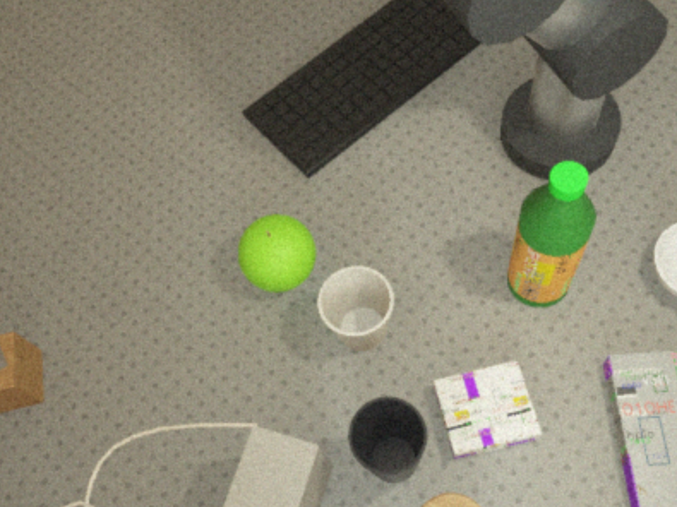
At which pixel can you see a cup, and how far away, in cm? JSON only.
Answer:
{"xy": [388, 437], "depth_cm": 71.7}

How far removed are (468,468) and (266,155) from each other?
438 mm

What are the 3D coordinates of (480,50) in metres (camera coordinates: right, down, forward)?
(0.178, -0.253, 0.927)

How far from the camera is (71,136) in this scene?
0.95m

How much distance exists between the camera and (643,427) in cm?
67.0

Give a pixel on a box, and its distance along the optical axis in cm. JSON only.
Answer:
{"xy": [485, 410], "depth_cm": 69.7}

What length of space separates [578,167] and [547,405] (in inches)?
9.75

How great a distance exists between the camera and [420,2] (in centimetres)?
95.2

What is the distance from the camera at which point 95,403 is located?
0.78m

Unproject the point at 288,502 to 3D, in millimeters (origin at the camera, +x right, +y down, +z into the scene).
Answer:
(-42, 211, 609)

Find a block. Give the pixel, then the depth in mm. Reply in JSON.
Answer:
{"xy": [275, 499], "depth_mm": 611}

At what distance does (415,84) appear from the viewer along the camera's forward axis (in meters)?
0.90

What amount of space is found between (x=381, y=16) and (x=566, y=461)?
0.59 m

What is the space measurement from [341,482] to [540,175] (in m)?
0.40

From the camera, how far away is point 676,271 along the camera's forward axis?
760mm

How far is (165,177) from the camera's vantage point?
89.8cm

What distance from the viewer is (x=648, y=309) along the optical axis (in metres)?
0.75
